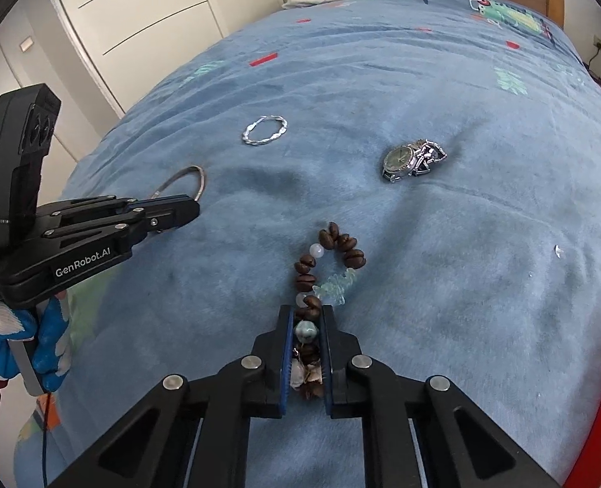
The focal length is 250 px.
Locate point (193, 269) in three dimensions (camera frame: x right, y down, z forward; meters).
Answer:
(-0.068, 0.016, 0.151)

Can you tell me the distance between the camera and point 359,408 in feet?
0.210

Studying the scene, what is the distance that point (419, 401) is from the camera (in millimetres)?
60

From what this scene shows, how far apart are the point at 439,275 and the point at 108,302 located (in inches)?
9.13

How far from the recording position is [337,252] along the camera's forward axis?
0.128 meters

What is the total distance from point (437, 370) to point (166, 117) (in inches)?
15.68

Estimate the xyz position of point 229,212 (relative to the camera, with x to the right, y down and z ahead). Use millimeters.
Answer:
(-48, -21, 165)

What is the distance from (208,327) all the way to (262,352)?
0.060 m

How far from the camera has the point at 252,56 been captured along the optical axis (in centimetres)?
34.3

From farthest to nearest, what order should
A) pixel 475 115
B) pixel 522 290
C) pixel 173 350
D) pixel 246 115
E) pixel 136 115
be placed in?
1. pixel 136 115
2. pixel 246 115
3. pixel 475 115
4. pixel 173 350
5. pixel 522 290

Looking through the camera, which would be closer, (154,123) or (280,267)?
(280,267)

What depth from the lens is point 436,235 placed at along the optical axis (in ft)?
0.381

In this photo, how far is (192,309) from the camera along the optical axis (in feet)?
0.450

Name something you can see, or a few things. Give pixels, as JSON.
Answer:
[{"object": "beaded bracelet", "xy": [333, 251]}]

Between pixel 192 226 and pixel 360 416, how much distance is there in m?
0.155

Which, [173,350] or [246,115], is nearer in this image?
[173,350]

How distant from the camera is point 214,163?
19.8cm

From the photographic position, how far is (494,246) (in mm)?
103
